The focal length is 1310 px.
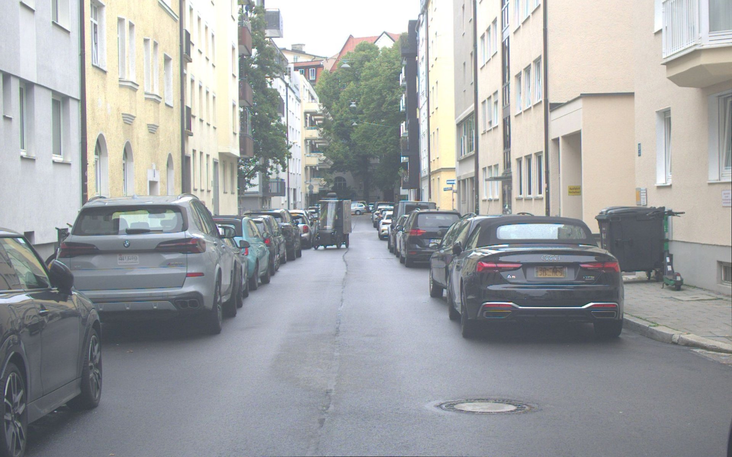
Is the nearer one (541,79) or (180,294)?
(180,294)

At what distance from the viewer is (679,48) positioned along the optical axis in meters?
20.1

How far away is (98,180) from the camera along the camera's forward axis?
29.0 m

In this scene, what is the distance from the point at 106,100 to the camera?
101ft

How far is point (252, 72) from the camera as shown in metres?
72.3

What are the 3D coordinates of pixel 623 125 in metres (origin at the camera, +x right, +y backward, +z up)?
(6.15, -30.91, 2.33)

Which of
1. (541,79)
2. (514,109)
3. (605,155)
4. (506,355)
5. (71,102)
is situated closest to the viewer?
(506,355)

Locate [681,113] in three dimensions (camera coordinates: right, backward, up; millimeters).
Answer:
(5743, -23603, 1989)

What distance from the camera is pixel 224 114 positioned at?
57.3 m

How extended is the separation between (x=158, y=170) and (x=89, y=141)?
10061 millimetres

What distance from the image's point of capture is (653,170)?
2510 cm

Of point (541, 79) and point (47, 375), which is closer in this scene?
point (47, 375)

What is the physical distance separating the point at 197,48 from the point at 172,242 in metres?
34.0

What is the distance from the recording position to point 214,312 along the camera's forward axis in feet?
51.7

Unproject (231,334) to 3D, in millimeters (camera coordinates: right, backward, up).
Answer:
(-1647, -16257, -1369)

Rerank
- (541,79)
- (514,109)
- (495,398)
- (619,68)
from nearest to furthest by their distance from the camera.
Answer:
(495,398) < (619,68) < (541,79) < (514,109)

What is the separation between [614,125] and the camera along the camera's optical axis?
3091 centimetres

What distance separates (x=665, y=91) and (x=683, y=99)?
4.17 ft

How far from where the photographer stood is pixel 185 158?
44.8 m

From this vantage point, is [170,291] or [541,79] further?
[541,79]

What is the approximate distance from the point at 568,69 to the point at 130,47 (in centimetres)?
1187

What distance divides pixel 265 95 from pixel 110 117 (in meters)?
41.0

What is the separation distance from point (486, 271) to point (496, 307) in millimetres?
484
